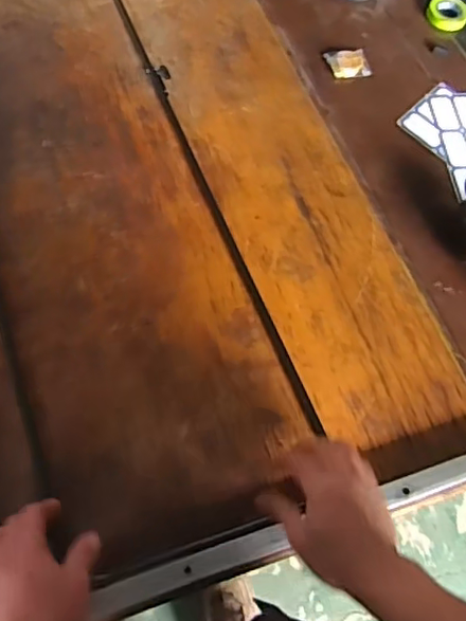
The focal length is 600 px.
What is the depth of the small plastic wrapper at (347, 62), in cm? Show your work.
Opposite edges: (322, 55), (371, 74)
True size ≈ 8.3 cm
Size in the image = √((371 − 322)² + (74 − 55)²) = 53 px
Distance from the camera = focal length × true size / size in the image = 600 × 8.3 / 53 = 94.0 cm
